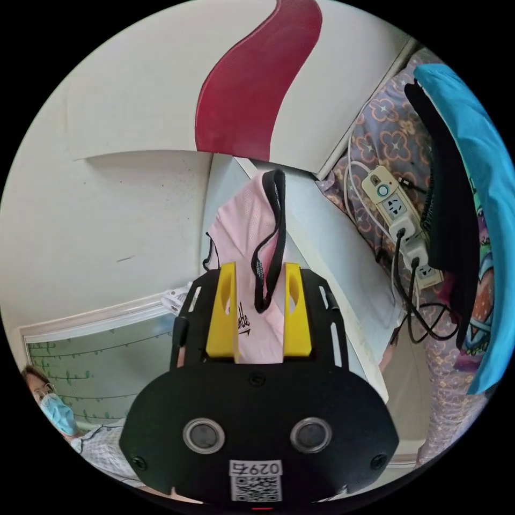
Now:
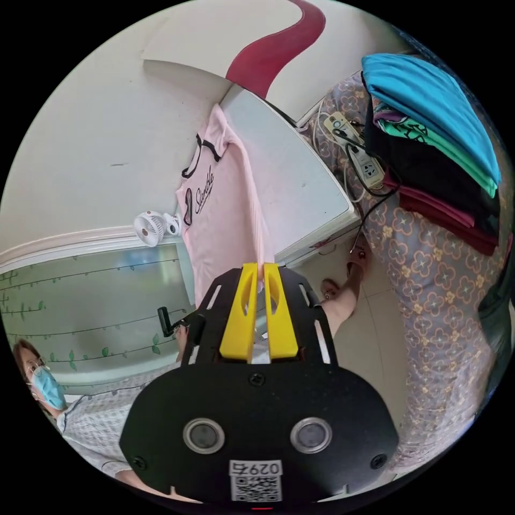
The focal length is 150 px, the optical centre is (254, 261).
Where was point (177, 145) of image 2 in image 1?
[179, 228]
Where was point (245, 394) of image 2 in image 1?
on the gripper
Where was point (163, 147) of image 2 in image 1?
[164, 234]
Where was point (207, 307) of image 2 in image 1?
on the gripper
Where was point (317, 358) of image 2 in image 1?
on the gripper
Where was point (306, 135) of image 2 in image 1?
[335, 195]
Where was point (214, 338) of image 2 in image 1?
on the gripper
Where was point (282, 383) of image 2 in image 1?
on the gripper
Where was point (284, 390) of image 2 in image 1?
on the gripper
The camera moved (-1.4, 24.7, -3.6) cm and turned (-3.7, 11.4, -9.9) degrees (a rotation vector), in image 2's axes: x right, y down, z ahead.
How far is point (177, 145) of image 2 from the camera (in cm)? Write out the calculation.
Same point in image 1: (179, 228)
Lens distortion: too large to triangulate
Depth by eye ≈ 41.1 cm
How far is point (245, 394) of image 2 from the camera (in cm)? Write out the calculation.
Same point in image 1: it moves with the camera, so can't triangulate
Depth by eye ≈ 3.9 cm
